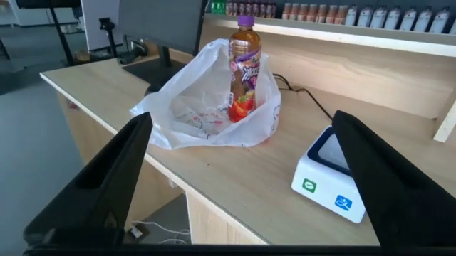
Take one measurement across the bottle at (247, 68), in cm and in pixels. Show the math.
Actual span ≈ 5.7 cm
Edges: (230, 68), (258, 69)
Span in the image = √((258 − 230)² + (69 − 68)²) = 28 px
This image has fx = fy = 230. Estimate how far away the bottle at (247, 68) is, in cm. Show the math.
Depth = focal length × actual span / span in the image = 230 × 5.7 / 28 = 46.8 cm
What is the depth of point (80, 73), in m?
0.82
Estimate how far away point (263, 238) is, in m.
0.29
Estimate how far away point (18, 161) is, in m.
1.81
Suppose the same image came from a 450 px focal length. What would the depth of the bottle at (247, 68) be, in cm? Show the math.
Depth = focal length × actual span / span in the image = 450 × 5.7 / 28 = 91.6 cm
